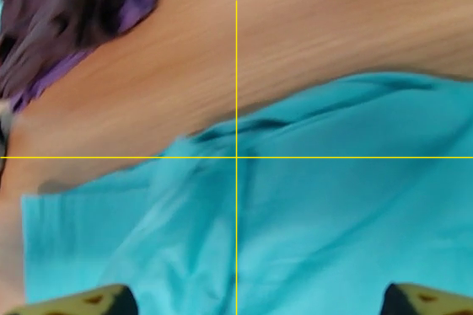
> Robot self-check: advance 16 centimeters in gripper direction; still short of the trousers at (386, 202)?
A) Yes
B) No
B)
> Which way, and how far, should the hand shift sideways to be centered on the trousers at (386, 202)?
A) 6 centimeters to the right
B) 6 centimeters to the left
A)
